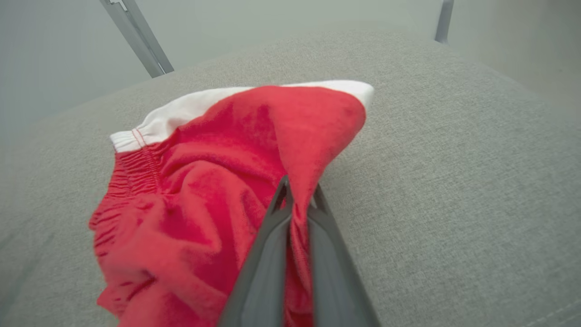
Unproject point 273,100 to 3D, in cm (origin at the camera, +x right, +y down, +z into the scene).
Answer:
(-0.8, -3.0, 10.6)

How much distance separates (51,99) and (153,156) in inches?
32.96

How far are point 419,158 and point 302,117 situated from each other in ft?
0.392

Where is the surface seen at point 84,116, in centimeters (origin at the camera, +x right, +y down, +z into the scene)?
(-30.9, -7.0, 32.6)

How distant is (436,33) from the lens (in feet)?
2.730

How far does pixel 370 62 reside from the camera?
0.888ft

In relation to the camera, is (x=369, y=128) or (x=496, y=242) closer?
(x=496, y=242)

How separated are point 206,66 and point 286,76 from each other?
17.0 cm

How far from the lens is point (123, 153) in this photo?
0.145 metres

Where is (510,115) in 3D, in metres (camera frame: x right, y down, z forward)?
(0.190, -0.041, 0.184)

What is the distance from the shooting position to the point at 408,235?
0.459ft

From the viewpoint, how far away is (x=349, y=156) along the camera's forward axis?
182mm

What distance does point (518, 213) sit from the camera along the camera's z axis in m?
0.136

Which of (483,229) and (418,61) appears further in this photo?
(418,61)

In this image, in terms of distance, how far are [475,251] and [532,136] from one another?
116mm

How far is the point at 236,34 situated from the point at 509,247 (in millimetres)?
764

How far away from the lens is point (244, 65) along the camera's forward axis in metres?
0.332

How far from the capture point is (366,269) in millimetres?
133

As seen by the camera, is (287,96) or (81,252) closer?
(287,96)

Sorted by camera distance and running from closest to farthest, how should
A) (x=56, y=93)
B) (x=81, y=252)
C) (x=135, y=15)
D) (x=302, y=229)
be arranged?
(x=302, y=229)
(x=81, y=252)
(x=135, y=15)
(x=56, y=93)

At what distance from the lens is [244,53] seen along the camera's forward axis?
0.373 meters

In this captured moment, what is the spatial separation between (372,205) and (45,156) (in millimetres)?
383

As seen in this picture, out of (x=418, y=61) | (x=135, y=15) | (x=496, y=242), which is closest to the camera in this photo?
(x=496, y=242)
